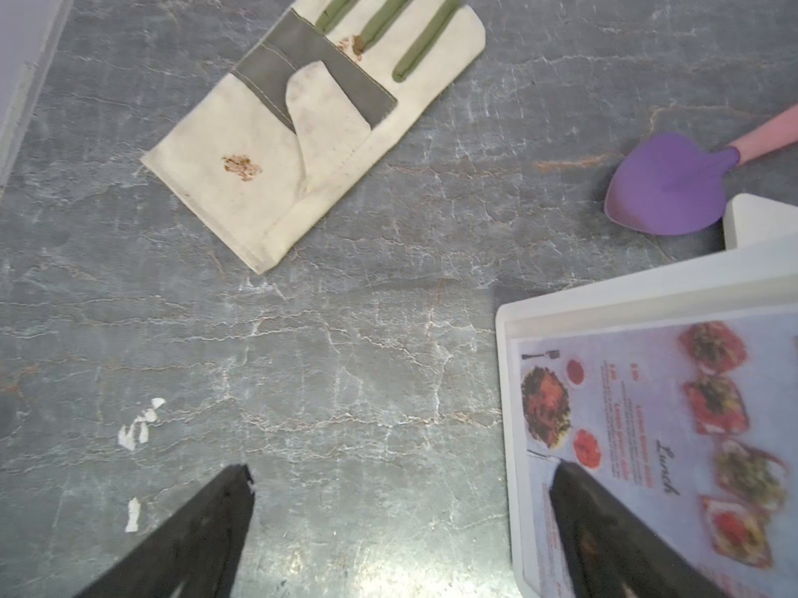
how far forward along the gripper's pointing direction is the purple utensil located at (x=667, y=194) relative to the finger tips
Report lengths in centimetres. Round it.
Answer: 18 centimetres
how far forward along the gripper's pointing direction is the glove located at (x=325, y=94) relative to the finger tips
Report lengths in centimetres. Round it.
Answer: 23 centimetres
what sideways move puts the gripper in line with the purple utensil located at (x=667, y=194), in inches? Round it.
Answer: 8 inches to the right
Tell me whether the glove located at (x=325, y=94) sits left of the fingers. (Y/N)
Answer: Y
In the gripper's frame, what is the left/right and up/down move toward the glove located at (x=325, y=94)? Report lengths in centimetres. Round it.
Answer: 5 centimetres to the left; 10 centimetres up
